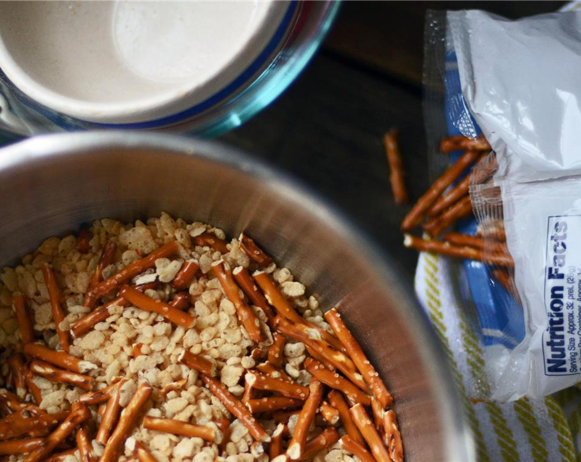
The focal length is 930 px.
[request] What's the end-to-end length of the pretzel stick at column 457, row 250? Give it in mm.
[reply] 52 millimetres
